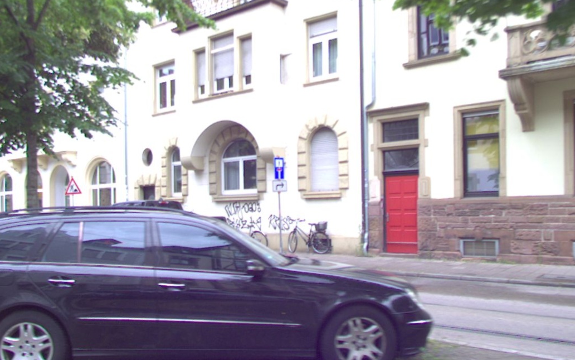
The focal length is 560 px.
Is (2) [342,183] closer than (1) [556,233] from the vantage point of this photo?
No

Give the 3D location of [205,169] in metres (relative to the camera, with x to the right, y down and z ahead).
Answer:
(-3.14, -0.39, 21.23)

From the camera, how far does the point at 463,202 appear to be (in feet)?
48.9

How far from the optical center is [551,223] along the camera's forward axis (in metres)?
13.5

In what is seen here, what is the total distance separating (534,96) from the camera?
13921mm

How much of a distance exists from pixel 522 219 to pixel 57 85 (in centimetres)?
1119

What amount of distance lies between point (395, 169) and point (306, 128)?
3.40 meters

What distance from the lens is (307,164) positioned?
18234mm

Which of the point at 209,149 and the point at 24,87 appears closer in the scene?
the point at 24,87

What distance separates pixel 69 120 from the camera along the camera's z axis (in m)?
7.12

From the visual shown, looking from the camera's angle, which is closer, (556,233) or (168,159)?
(556,233)

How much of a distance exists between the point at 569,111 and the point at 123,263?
12.2 m

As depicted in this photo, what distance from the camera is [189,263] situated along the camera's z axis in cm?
462

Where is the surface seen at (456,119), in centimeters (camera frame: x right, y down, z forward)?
(448, -157, 1521)

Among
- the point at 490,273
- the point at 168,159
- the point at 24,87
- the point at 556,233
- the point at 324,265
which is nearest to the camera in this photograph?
the point at 324,265

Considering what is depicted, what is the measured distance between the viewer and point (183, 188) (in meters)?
21.8

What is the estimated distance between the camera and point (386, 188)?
1657 cm

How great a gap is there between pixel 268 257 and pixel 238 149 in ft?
54.4

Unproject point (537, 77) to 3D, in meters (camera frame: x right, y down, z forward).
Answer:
(5.97, -2.36, 13.79)

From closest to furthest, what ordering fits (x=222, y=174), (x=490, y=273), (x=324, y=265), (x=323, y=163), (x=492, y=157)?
(x=324, y=265)
(x=490, y=273)
(x=492, y=157)
(x=323, y=163)
(x=222, y=174)

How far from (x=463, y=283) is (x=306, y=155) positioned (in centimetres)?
793

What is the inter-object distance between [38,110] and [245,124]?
39.3 feet

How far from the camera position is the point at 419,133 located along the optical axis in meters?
15.8
